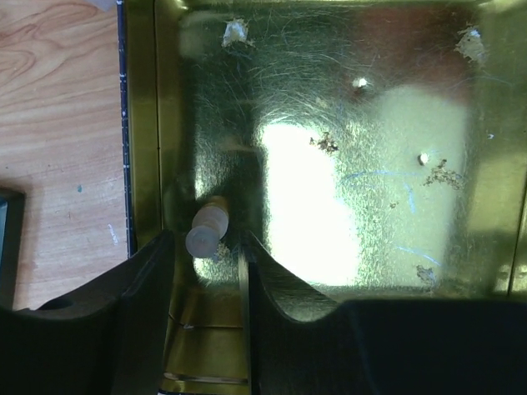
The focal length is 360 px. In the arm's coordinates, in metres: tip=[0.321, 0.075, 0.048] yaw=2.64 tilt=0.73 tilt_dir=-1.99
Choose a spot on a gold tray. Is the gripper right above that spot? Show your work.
Gold tray: at (339, 111)
Going straight down, the gripper lands at: (205, 239)
Offset right in the image ≈ 0.058 m
Offset up in the image ≈ 0.054 m
Image right, in the arm's axes = (cos(yaw), sin(yaw)) = (cos(2.64), sin(2.64)) = (-0.877, 0.481)
Image up, in the arm's axes = (-sin(yaw), cos(yaw)) = (-0.481, -0.877)
Move = offset right × image right + offset up × image up = 0.058 × (-0.877, 0.481) + 0.054 × (-0.481, -0.877) = (-0.077, -0.019) m
Target = tip + move = (0.321, 0.075) + (-0.077, -0.019) = (0.244, 0.056) m
Length of the move = √((-0.077)² + (-0.019)²) = 0.079 m
Lined up (within 0.02 m)? 0.079 ≥ 0.02, so no
